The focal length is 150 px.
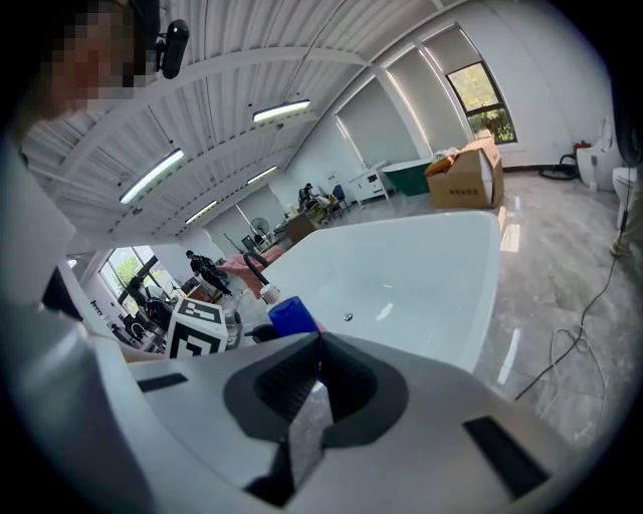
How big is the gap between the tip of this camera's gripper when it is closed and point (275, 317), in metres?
0.114

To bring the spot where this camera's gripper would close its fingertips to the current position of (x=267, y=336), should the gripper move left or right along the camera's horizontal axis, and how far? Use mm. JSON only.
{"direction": "left", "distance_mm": 81}

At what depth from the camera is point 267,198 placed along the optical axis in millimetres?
5070

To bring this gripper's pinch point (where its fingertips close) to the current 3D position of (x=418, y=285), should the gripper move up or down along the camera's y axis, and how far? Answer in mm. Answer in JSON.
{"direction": "down", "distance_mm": 111}

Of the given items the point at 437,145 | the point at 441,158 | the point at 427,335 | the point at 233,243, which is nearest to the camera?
the point at 427,335

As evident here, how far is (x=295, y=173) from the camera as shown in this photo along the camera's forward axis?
531.7 centimetres

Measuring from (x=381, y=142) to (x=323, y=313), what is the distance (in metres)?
3.883

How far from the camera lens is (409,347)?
62.0 cm

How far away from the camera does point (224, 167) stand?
3.176 m

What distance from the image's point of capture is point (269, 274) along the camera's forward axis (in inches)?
54.28

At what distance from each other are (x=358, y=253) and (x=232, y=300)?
3.536 m

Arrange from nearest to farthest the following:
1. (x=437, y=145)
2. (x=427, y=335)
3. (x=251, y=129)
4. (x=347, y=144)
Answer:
(x=427, y=335)
(x=437, y=145)
(x=251, y=129)
(x=347, y=144)

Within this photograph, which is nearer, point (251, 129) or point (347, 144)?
point (251, 129)

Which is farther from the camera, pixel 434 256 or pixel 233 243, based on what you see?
pixel 233 243

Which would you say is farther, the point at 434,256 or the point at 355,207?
the point at 355,207

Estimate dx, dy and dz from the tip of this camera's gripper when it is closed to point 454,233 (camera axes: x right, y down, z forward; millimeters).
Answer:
(570, -161, 432)

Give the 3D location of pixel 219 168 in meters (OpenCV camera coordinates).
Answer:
(-2.684, -2.288, 3.056)

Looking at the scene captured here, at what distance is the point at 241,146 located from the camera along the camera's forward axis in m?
2.578

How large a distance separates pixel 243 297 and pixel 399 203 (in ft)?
12.540

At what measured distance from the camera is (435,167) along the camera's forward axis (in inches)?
56.64

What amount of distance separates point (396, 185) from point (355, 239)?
7.925ft

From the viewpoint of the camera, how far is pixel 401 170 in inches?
93.59

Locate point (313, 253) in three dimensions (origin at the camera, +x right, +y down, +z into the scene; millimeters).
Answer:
(-114, -46, 1518)

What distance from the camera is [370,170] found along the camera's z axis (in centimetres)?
313.3

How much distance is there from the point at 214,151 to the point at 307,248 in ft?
9.938

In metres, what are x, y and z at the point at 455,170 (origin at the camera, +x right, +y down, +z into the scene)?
(1.413, -0.956, 1.201)

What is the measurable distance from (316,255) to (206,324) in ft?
4.579
